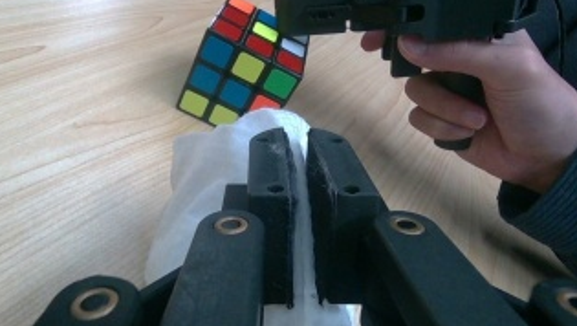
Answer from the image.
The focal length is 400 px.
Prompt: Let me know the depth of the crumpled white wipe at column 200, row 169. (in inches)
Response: That's 5.1 in.

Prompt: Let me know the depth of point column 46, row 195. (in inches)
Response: That's 6.3 in.

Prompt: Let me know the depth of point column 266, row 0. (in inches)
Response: That's 15.7 in.

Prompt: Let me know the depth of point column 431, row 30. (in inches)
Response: That's 8.0 in.

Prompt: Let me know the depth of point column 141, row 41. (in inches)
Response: That's 10.2 in.

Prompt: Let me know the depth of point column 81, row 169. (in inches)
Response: That's 6.9 in.

